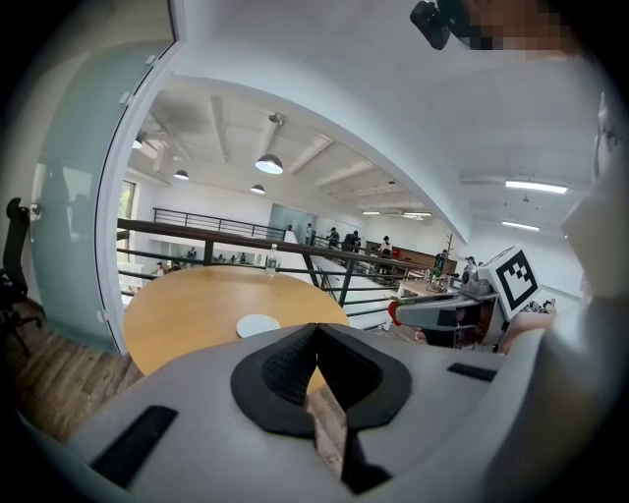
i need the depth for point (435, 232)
493.1 cm

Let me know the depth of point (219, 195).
534.4 cm

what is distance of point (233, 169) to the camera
528.9 cm

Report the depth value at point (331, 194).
691.4 cm

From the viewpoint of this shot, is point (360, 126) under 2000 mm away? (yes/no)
yes

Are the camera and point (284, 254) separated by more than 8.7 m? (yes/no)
no

